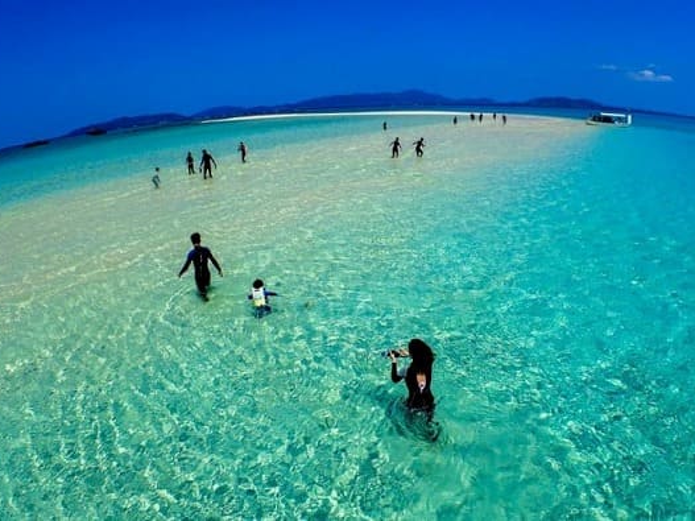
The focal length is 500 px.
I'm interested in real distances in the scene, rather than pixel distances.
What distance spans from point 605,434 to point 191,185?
26.8 metres

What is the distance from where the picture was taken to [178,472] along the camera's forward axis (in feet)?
22.4

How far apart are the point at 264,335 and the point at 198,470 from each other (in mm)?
3751

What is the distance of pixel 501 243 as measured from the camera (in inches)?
608

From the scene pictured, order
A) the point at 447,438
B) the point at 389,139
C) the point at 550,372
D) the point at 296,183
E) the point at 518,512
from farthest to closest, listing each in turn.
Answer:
the point at 389,139 → the point at 296,183 → the point at 550,372 → the point at 447,438 → the point at 518,512

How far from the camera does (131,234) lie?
19.2 meters

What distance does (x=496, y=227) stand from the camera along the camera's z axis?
680 inches

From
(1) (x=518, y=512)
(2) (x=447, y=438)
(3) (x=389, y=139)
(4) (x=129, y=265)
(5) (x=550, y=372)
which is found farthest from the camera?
(3) (x=389, y=139)

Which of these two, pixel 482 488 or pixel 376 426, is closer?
pixel 482 488

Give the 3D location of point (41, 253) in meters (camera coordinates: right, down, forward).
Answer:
(-10.64, -0.23, 17.68)

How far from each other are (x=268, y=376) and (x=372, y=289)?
4.10 meters

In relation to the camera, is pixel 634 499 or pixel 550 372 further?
pixel 550 372

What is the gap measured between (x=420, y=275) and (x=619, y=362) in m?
5.39

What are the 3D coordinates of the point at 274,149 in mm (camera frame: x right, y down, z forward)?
(-6888, -10573, 47878)

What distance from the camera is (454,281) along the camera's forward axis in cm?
1247

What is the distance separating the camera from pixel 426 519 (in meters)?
5.84

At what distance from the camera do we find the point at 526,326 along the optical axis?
10.1 metres

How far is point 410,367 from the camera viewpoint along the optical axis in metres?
6.64

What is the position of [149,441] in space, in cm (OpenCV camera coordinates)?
(-292, 267, 747)

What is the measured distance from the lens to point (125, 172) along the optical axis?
1613 inches

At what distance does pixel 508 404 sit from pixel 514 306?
12.1ft

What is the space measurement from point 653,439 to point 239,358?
6.88 m

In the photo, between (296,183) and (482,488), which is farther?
(296,183)
